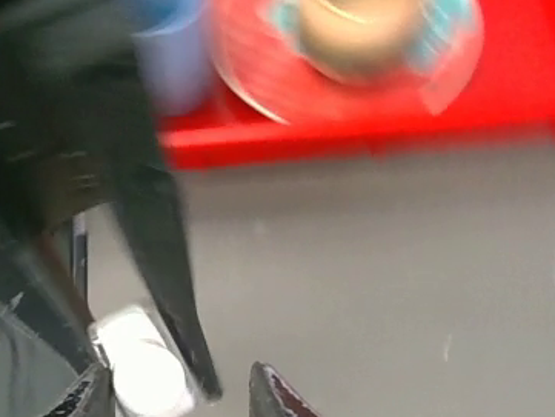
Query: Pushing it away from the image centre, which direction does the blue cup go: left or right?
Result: left
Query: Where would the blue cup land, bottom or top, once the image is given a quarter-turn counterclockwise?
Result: bottom
